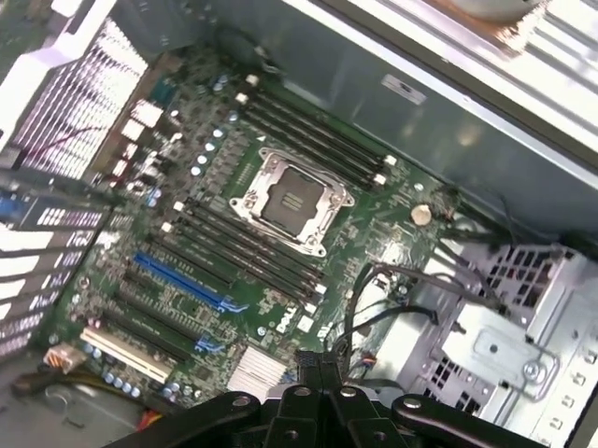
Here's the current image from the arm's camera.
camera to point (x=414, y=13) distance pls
Point (x=414, y=13) sits about 0.384 m away.
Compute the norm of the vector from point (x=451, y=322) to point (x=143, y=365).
roughly 0.268 m
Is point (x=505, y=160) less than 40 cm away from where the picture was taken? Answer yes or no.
yes
